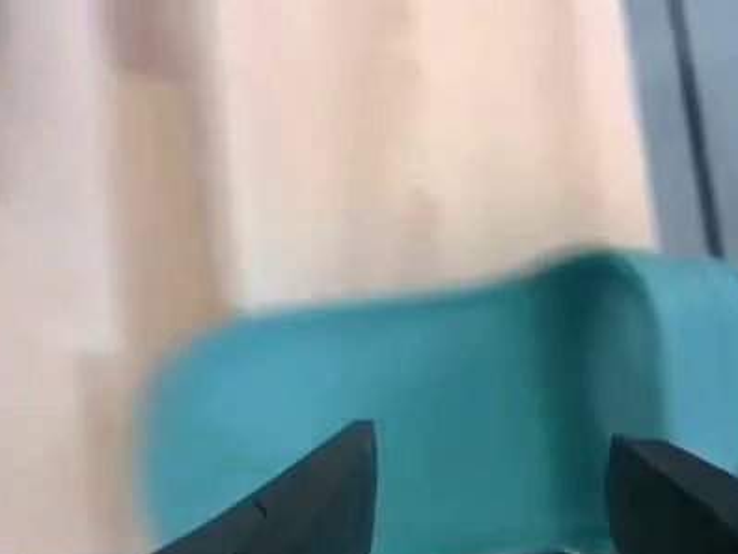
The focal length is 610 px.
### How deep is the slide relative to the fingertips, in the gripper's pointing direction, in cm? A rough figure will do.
About 8 cm

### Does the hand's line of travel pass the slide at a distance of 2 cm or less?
No

